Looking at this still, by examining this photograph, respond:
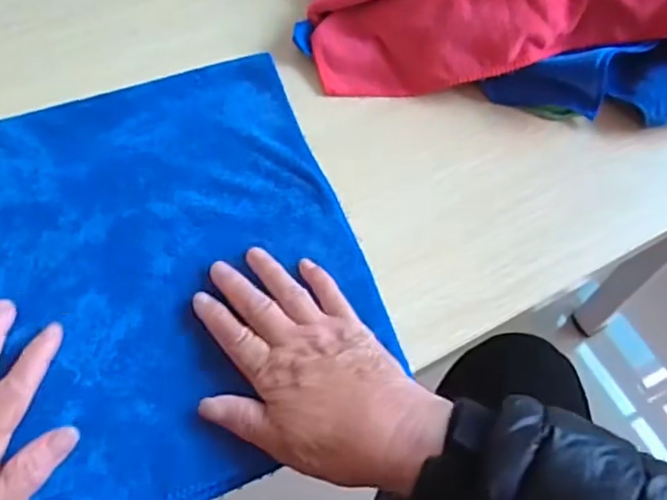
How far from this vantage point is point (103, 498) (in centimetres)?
35.2

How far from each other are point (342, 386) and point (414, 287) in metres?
0.10

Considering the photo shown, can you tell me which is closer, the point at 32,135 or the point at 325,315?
the point at 325,315

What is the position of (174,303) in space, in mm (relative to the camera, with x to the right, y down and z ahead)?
(-102, 33, 403)

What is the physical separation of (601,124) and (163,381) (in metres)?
0.39

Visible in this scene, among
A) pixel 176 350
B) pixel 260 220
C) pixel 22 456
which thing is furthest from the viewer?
pixel 260 220

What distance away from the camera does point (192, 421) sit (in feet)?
1.21

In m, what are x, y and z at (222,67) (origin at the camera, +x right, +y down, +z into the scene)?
(-0.092, -0.154, 0.504)

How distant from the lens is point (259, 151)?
1.528 ft

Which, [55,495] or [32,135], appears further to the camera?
[32,135]

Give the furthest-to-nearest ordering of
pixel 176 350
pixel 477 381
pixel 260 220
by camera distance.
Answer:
pixel 477 381, pixel 260 220, pixel 176 350

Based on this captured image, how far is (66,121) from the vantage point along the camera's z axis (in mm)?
472

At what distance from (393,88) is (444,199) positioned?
117 mm

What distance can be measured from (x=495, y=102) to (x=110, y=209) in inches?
12.48

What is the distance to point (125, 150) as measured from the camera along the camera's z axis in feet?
1.51

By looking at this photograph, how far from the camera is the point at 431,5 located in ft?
1.56

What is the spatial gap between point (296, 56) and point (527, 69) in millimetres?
196

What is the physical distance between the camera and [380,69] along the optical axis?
0.50m

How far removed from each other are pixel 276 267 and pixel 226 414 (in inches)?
3.76

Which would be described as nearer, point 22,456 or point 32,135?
point 22,456

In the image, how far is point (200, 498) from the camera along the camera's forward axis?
352mm

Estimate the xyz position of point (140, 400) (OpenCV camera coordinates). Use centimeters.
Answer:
(-11.3, 8.8, 37.5)

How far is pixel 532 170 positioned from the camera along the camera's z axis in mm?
461
